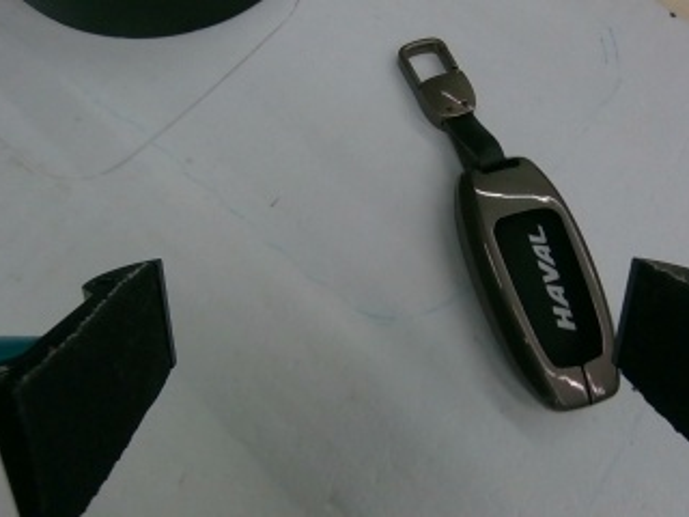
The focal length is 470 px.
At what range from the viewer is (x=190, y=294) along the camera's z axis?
164 millimetres

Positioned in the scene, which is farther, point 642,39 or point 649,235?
point 642,39

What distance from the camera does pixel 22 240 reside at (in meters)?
0.167

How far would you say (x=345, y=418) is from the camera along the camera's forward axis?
15.3 centimetres

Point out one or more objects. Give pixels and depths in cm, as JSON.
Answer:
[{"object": "key fob", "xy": [532, 285], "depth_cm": 15.4}, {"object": "metal clip", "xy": [436, 70], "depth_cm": 19.7}]

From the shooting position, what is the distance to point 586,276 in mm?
153

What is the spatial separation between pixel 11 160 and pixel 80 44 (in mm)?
58

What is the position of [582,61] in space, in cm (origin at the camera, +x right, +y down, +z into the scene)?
(10.4, -8.6, 20.4)

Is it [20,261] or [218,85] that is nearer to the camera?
[20,261]

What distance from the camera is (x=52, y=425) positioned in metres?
0.060

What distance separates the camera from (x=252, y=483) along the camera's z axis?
146 mm

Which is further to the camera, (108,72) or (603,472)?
(108,72)

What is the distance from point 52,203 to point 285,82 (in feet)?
0.332

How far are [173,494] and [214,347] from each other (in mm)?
46

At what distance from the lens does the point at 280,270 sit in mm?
168

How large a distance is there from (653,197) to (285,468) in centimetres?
17.2

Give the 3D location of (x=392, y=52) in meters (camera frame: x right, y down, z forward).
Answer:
(0.021, -0.088, 0.201)

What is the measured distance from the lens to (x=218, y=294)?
16.4 centimetres
